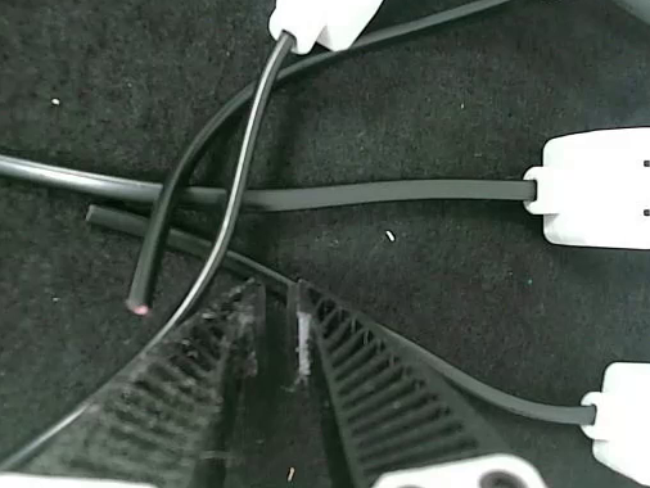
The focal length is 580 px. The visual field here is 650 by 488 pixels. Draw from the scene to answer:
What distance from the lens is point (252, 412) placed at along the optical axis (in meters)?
0.144

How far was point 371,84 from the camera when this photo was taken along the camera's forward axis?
148mm

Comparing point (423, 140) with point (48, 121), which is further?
point (423, 140)

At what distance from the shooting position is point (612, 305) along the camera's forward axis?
0.169 metres

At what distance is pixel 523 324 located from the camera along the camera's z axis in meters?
0.164

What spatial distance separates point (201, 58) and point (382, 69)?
45 mm

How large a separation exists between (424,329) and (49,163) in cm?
10.0

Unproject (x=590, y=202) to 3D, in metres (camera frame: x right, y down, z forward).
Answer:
(0.066, -0.010, 0.147)

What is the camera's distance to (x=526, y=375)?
165 mm

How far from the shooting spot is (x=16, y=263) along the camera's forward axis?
5.00 inches

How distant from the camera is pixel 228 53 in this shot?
13.7 cm

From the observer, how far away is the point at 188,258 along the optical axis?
0.449ft

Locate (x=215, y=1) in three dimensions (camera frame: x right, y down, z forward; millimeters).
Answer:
(-26, -57, 135)

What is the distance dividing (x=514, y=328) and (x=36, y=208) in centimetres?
12.5

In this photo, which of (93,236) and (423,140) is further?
(423,140)

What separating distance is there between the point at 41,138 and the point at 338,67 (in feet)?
0.233

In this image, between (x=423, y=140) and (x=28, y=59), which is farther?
(x=423, y=140)

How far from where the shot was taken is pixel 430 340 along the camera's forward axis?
157 millimetres

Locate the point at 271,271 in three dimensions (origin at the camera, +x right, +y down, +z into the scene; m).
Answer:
(-0.013, 0.007, 0.141)

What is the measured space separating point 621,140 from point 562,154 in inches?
0.54

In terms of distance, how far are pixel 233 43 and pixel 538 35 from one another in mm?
83
